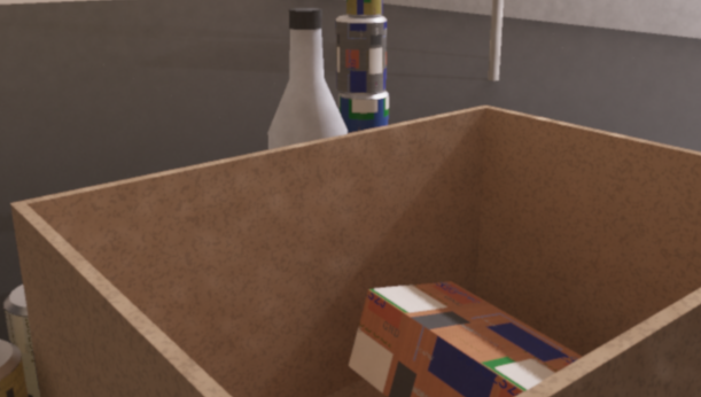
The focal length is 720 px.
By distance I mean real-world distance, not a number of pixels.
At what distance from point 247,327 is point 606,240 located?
0.284 m

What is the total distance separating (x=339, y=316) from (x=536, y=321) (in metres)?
0.183

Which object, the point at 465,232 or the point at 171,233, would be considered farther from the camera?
the point at 465,232

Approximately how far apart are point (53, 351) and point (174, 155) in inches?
35.46

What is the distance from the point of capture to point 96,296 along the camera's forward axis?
30.6cm

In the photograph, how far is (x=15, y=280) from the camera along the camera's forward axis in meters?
0.804

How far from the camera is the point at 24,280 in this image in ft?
1.360

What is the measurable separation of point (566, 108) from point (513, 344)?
4.003 feet

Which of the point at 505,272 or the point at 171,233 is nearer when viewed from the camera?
the point at 171,233

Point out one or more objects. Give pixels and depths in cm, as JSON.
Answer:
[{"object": "can", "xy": [360, 55], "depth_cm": 101.8}, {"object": "box", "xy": [449, 353], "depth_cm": 46.8}]

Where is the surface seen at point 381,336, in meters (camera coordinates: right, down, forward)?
(0.022, 0.098, 0.514)

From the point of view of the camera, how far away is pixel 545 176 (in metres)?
0.596

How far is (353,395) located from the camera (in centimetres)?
59.9

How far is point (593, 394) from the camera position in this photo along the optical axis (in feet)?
0.829

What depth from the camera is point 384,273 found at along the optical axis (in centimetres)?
60.3

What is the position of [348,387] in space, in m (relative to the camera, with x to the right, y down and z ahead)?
(-0.002, 0.158, 0.609)

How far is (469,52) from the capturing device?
2.425 m
